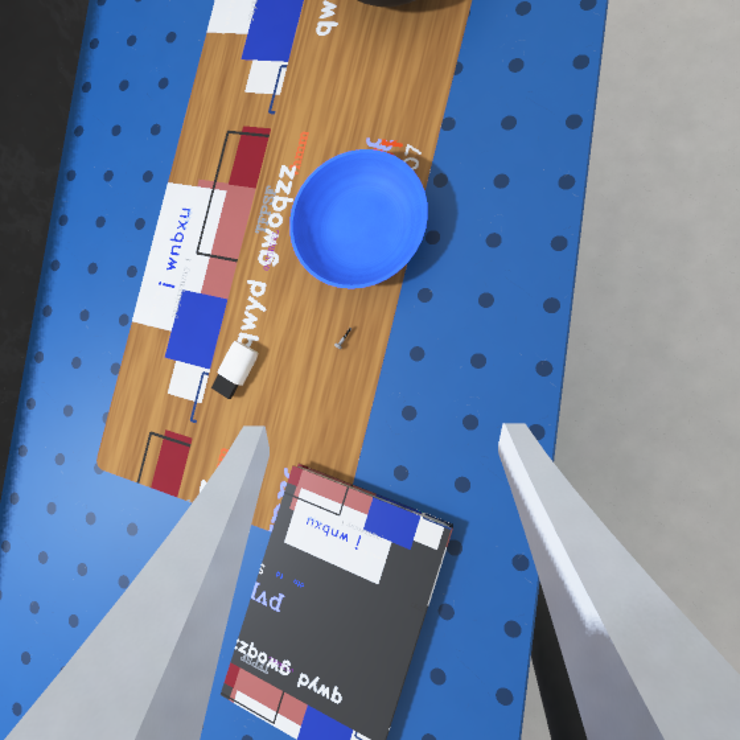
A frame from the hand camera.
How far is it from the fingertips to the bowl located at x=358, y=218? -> 28.9 cm
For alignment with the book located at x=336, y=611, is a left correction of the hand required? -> Yes
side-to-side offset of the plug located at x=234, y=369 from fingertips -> Left by 12.9 cm
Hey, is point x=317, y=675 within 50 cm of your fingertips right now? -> Yes
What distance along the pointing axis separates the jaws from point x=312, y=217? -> 29.3 cm
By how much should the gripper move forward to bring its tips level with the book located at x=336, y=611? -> 8.2 cm
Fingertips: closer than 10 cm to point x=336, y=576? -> No
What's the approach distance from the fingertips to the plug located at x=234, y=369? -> 22.1 cm
